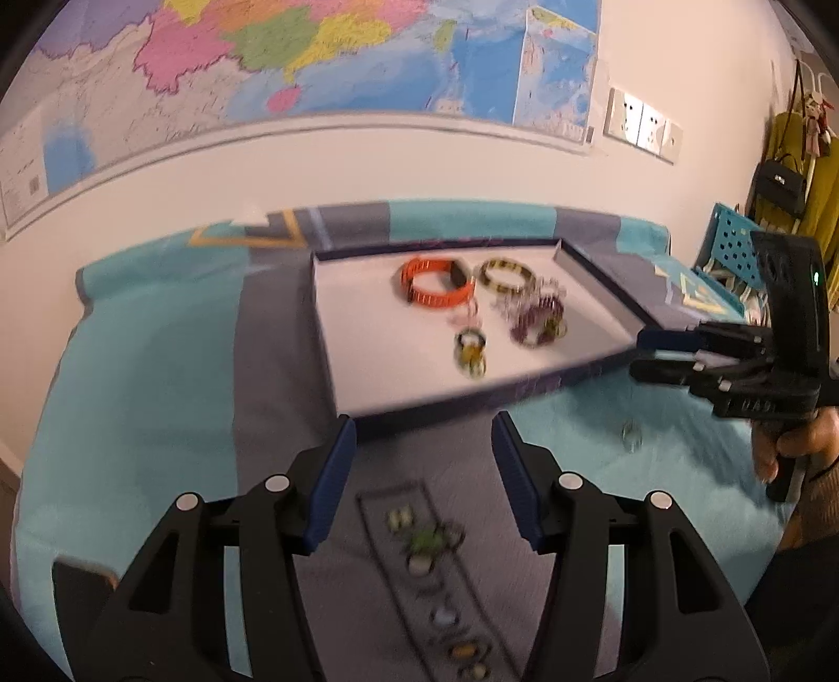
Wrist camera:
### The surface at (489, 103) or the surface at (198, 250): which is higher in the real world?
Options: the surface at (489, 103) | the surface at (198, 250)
the surface at (489, 103)

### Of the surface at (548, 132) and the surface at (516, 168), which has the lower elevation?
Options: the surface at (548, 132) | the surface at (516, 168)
the surface at (516, 168)

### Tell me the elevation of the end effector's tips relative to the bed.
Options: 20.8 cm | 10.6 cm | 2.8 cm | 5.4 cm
5.4 cm

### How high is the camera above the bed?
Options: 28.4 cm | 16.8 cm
16.8 cm

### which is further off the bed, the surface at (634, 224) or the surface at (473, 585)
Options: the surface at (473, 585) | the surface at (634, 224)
the surface at (634, 224)

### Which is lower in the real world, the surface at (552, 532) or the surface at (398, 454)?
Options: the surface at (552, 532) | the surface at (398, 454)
the surface at (398, 454)

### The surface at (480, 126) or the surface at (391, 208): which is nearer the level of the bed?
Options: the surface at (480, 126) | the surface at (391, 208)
the surface at (391, 208)

